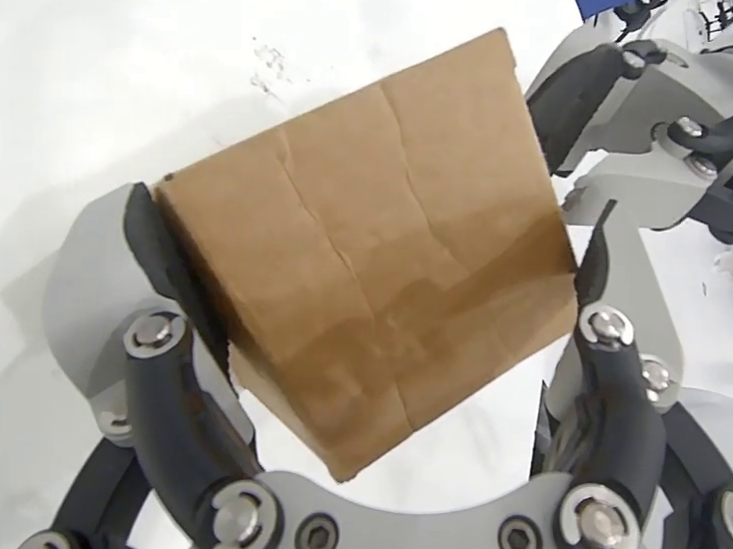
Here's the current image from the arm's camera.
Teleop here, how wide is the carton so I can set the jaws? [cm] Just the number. 8.3
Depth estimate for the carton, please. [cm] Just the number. 10.5
